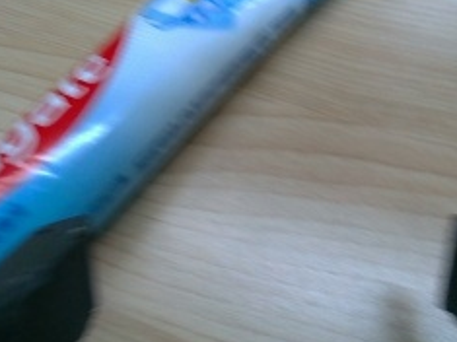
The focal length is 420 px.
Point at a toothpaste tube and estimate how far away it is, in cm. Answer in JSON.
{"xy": [86, 148], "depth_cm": 11.9}
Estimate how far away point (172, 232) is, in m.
0.140
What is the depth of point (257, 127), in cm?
15.2
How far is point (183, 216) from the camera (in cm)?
14.1
